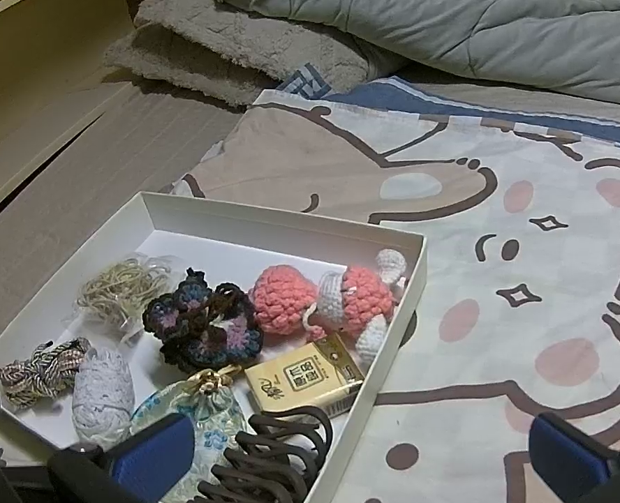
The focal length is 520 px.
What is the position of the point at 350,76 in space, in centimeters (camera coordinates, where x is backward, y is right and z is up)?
(-76.4, 5.7, 26.7)

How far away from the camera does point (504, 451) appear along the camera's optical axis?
0.963 ft

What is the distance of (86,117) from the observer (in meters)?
0.845

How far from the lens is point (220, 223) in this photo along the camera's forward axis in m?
0.509

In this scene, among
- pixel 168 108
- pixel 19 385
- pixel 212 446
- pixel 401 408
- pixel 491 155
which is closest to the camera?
pixel 212 446

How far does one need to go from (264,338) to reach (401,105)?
37.6 centimetres

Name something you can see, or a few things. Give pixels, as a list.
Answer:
- floral pouch (187, 411)

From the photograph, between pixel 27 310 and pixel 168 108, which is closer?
pixel 27 310

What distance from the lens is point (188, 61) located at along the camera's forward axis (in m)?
0.836

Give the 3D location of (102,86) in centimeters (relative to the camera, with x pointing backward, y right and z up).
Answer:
(-94.8, -41.7, 33.0)

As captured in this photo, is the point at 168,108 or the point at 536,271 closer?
the point at 536,271

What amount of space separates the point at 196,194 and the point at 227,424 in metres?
0.323

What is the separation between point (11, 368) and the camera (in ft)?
1.266

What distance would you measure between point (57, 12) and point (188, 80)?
44.3 centimetres

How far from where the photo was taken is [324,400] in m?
0.334

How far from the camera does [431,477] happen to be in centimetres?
29.5

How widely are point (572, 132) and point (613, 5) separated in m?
0.332

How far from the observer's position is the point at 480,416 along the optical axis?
31.8cm
